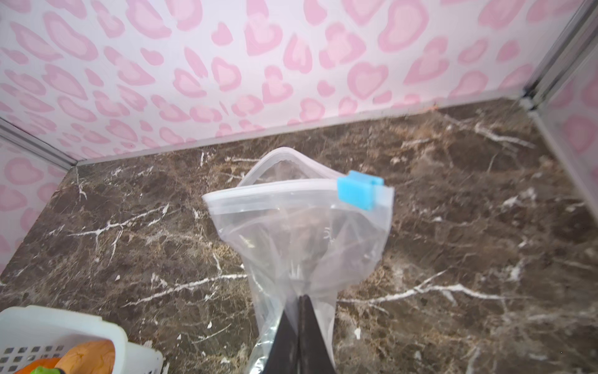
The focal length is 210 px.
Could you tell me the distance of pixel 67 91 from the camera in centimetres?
45.7

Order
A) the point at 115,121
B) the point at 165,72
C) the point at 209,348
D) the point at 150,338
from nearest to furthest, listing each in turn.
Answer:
1. the point at 209,348
2. the point at 150,338
3. the point at 165,72
4. the point at 115,121

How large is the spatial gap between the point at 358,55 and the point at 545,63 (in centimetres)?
30.5

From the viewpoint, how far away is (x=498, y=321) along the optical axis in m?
0.239

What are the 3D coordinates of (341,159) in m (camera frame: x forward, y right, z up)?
(0.395, 0.083, 0.049)

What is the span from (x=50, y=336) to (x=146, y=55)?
1.543ft

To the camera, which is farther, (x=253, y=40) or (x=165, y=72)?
(x=165, y=72)

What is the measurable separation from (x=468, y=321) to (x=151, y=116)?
68.2cm

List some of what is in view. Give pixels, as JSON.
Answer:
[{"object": "zipper", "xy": [275, 191]}]

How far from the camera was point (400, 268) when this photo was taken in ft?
0.947

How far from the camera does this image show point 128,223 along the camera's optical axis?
46.4 cm

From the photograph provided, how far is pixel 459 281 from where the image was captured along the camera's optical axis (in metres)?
0.265

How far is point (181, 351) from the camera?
0.312 m

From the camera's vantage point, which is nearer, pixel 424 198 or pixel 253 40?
pixel 424 198

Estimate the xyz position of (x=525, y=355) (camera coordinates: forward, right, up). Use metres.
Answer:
(0.222, 0.243, -0.167)

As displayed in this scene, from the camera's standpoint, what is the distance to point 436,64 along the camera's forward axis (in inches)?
14.34

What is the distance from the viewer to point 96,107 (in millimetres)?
489

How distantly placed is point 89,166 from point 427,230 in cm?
85.8
